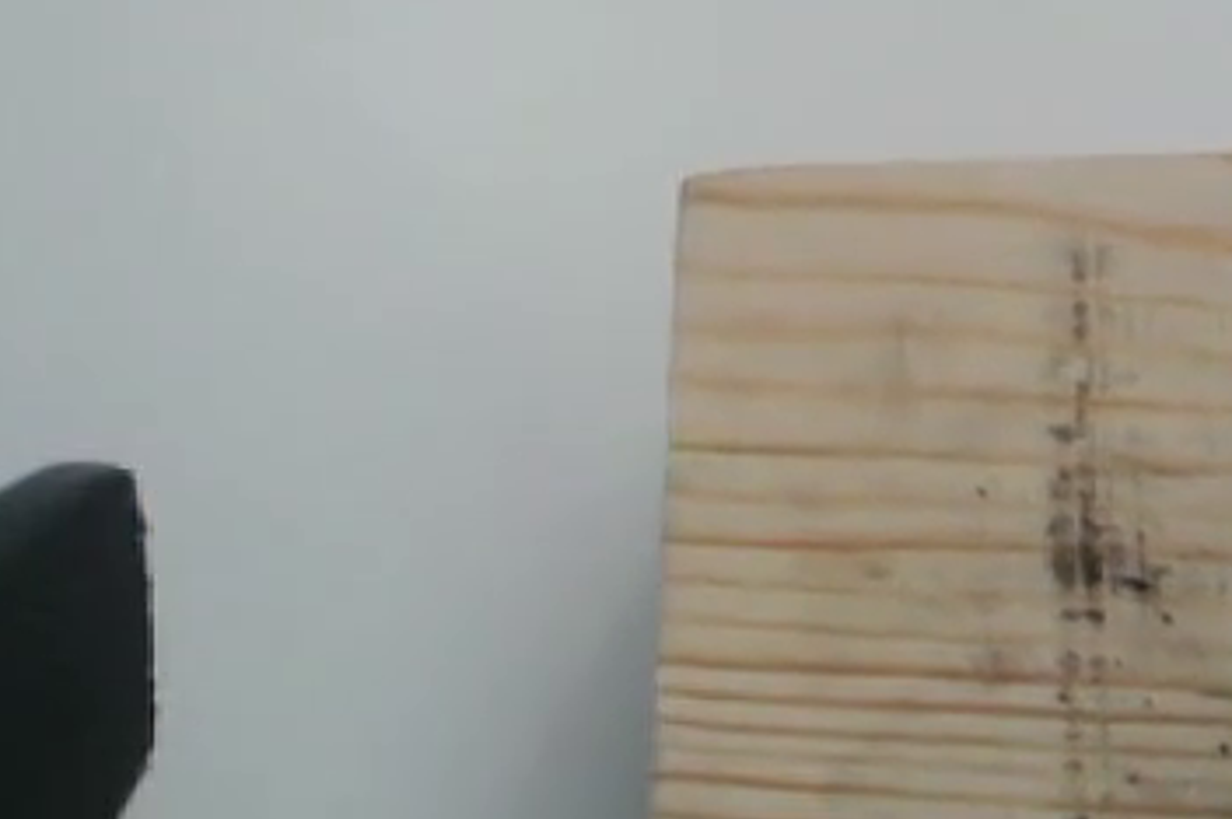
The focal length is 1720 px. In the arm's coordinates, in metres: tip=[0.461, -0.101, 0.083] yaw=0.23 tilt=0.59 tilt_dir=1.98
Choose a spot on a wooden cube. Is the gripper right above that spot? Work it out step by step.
Wooden cube: pixel (1111, 446)
Spot straight below the gripper: (882, 633)
Error right in the picture ≈ 0.020 m
Error up in the picture ≈ 0.016 m
Picture right, in the arm's axes = (cos(yaw), sin(yaw)) = (cos(0.23), sin(0.23)) = (0.974, 0.228)
Picture up, in the arm's axes = (-sin(yaw), cos(yaw)) = (-0.228, 0.974)
Move = error right * picture right + error up * picture up = 0.020 * (0.974, 0.228) + 0.016 * (-0.228, 0.974) = (0.016, 0.020) m
New position = tip + move = (0.461, -0.101) + (0.016, 0.020) = (0.477, -0.081) m
Length of the move = sqrt(0.016^2 + 0.020^2) = 0.026 m
Lined up (within 0.02 m)? 0.026 >= 0.02, so no
